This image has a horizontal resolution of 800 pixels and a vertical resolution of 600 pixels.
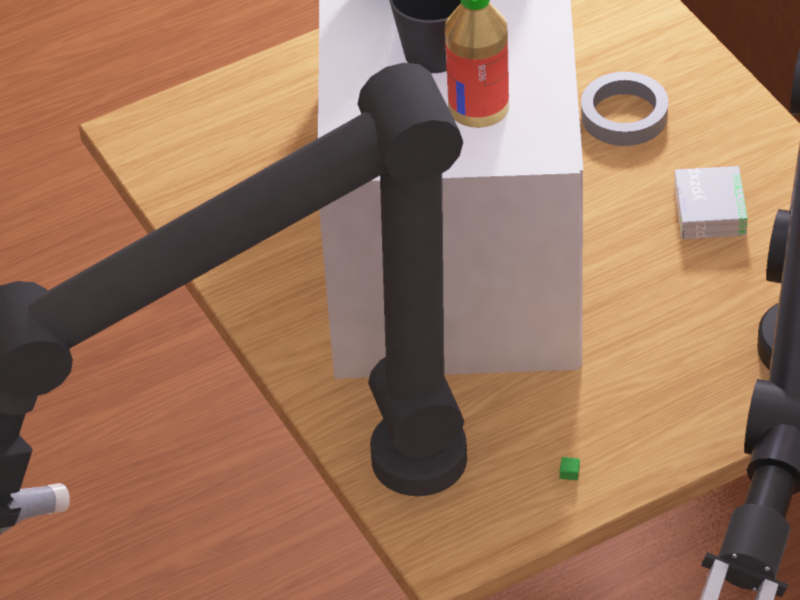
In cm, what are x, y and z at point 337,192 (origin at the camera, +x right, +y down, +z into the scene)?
(-6.0, -10.3, 283.0)

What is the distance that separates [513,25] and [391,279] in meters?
0.40

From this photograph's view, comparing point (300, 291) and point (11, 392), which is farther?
point (300, 291)

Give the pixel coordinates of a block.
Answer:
(569, 468)

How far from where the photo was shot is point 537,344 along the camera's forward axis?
3.24 metres

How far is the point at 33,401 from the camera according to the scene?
293.9 centimetres

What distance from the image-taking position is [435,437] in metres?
3.10

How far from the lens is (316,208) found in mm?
2842

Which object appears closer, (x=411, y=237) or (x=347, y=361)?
(x=411, y=237)

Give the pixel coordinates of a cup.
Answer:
(423, 30)

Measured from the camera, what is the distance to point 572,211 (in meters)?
3.09

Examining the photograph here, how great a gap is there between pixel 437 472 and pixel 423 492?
30 millimetres

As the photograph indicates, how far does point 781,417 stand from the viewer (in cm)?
299.7

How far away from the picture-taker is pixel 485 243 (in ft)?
10.24

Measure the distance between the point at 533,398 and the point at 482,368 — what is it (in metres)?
0.07

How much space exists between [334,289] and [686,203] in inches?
18.51

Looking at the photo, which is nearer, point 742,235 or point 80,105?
point 742,235

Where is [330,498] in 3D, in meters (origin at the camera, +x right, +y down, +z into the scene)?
(-0.094, 0.267, 3.980)

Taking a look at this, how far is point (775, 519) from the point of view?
2.93 meters
